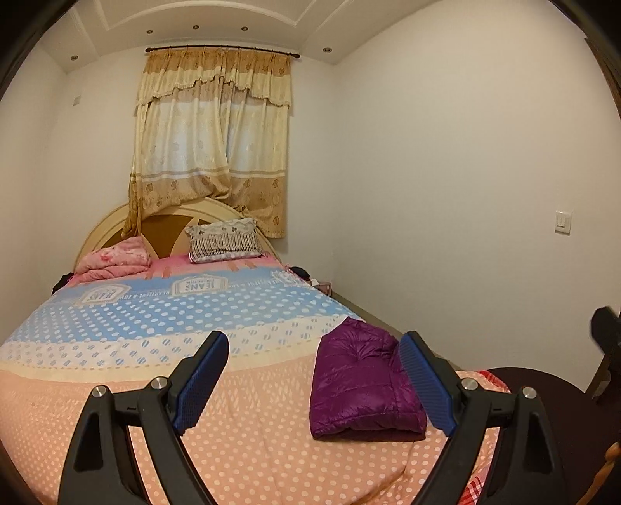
From the camera's point of view, is the bedspread located at (252, 446) more than 20cm away?
yes
Can you tell how far the folded pink blanket located at (113, 258) is from the camera?
approx. 118.2cm
Is the purple quilted jacket located at (363, 388) or is the rounded cream headboard located at (217, 207) the farther one from the camera?
the rounded cream headboard
What distance is the patterned pillow located at (224, 239) from the camera at?
approx. 176.5cm
I'd like the distance from the camera to pixel (165, 264).
approx. 154.6cm
